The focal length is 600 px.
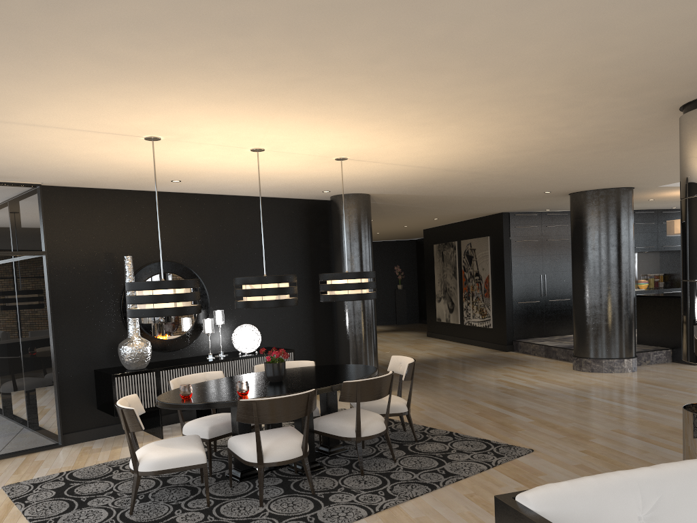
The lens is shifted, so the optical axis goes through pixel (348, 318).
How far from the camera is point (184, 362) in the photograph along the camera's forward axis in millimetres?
6767

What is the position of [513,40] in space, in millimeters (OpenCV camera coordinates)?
(799, -1348, 2910)

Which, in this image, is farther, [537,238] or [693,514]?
[537,238]

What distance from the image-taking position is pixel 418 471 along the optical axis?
492 centimetres

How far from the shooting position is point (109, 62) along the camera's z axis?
294 cm

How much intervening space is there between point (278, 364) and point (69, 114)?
2429 mm

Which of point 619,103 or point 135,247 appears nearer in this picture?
point 619,103

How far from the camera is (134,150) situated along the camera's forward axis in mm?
4827

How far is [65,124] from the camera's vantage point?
399 cm

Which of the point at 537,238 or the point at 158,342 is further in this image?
the point at 537,238

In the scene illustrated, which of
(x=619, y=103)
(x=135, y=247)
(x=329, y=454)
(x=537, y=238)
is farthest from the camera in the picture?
(x=537, y=238)

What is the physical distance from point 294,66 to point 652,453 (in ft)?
14.1

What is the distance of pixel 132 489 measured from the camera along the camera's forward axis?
15.4 feet

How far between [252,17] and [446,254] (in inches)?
466

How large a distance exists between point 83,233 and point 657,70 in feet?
18.2

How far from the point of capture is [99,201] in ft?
21.5

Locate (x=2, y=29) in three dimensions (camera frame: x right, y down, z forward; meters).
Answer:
(-1.44, -1.21, 2.51)

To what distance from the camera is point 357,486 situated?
465cm

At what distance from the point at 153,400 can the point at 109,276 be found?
1.48 m

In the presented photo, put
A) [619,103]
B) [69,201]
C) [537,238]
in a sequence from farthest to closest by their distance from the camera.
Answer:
[537,238]
[69,201]
[619,103]

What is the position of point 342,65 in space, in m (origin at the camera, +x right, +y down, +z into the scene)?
(-0.03, -1.32, 3.13)

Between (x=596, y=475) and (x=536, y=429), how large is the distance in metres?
3.85

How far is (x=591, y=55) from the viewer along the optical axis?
317 cm
